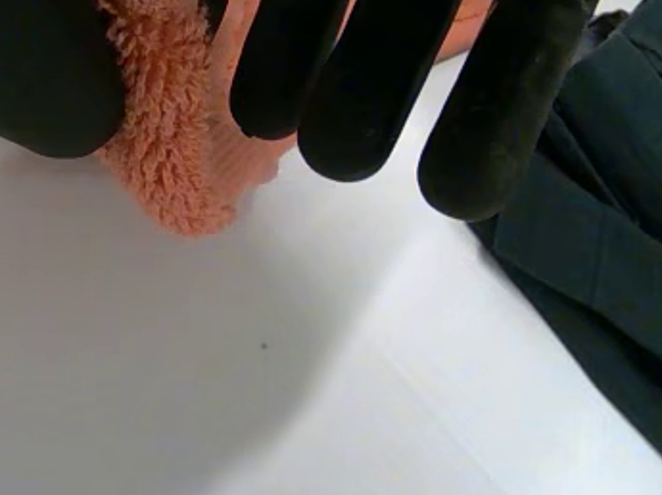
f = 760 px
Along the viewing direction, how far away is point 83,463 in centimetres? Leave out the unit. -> 14.7
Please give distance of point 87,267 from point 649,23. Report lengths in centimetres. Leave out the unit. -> 23.6
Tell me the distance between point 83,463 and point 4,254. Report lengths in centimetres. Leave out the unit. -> 4.7
